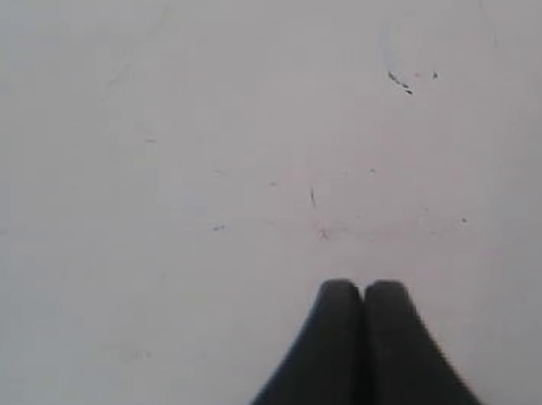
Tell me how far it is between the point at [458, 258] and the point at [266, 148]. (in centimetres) About 9.0 centimetres.
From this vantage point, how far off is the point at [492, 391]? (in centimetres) About 24.9 centimetres.
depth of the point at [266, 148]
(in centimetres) About 31.4 centimetres.
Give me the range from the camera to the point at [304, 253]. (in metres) About 0.282 metres.
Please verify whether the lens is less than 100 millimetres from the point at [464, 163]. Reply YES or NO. NO.
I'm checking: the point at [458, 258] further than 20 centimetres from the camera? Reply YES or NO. YES.
